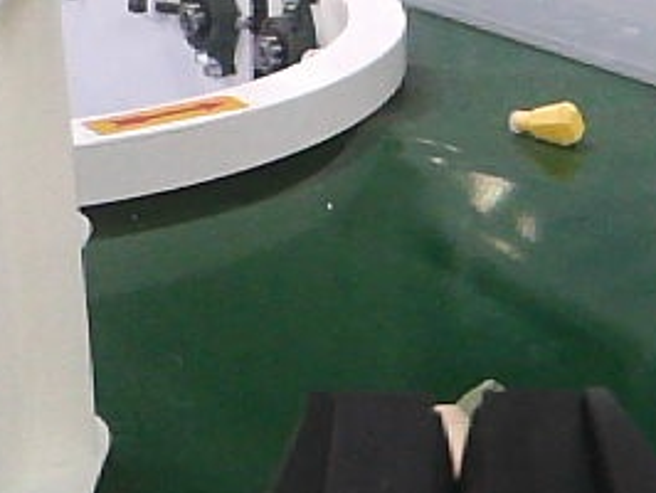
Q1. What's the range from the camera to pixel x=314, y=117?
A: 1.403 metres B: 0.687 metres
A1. B

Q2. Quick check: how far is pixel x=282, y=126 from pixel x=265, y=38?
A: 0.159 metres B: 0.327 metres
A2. B

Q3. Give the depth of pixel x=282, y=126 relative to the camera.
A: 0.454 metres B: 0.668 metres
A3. B

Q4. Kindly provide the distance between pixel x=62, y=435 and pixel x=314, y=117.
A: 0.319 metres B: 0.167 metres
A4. A

